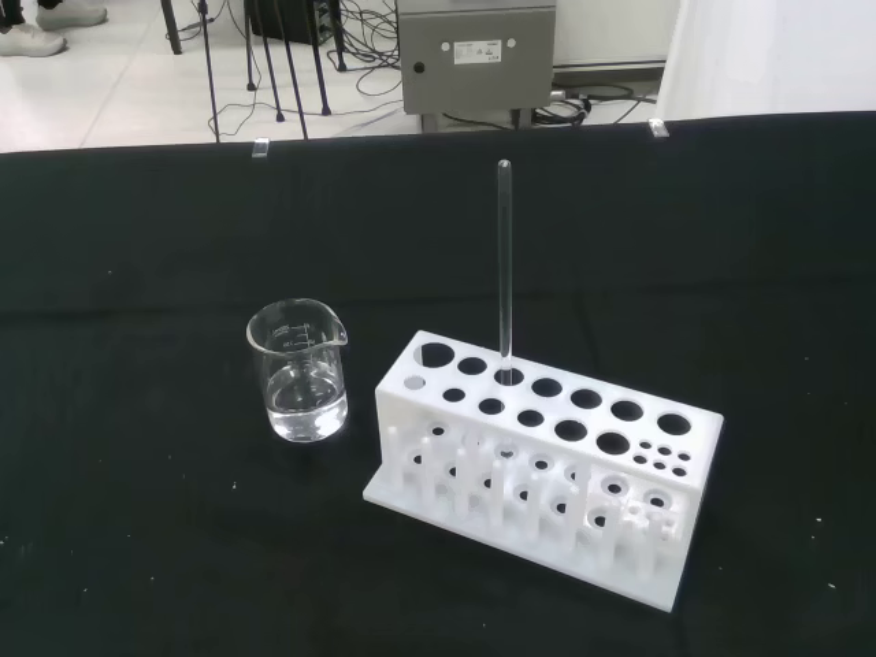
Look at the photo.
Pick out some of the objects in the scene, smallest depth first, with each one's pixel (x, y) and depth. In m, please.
1. glass stirring rod: [504, 170], 0.508 m
2. white test tube rack: [596, 482], 0.552 m
3. clear glass beaker: [296, 344], 0.681 m
4. gray metal box: [457, 55], 2.398 m
5. white shoe: [25, 40], 3.136 m

